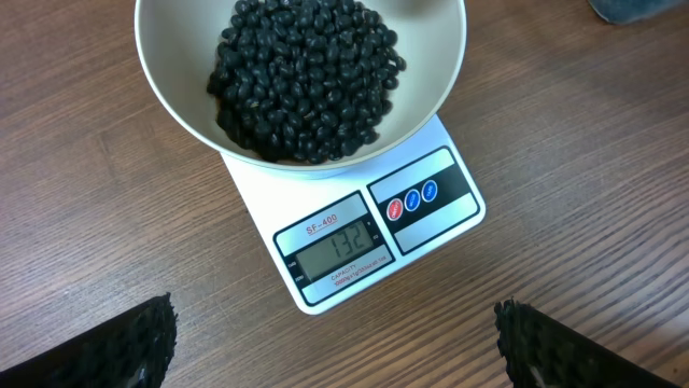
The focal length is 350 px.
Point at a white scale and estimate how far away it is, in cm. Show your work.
Location: (350, 224)
Edges: (263, 238), (451, 142)
Size in the image = √((451 - 263)² + (238 - 142)²) = 211 px
Real size ≈ 15.1 cm
Depth = focal length × real size / size in the image = 350 × 15.1 / 211 = 25.0 cm
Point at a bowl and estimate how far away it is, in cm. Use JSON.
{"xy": [178, 25], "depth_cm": 20.1}
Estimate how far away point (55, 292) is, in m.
0.241
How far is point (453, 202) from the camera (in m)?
0.253
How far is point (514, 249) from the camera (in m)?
0.268
